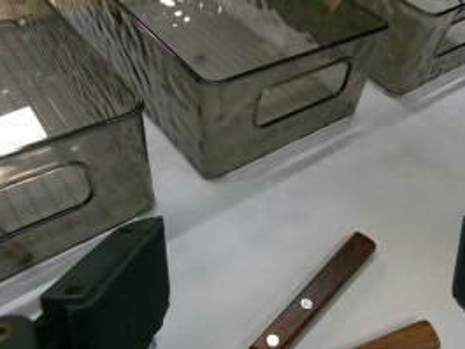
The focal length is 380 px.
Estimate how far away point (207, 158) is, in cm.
23.9
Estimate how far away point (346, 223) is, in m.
0.25
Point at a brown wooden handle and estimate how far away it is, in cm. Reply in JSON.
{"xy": [409, 342], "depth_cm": 19.3}
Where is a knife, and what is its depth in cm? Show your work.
Location: (304, 309)
Endpoints: (279, 315), (301, 335)
Size in the image = √((301 − 279)² + (335 − 315)²) = 30 px
Physical size ≈ 1.5 cm
Depth = focal length × physical size ÷ size in the image = 380 × 1.5 ÷ 30 = 19.0 cm
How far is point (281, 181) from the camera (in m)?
0.26
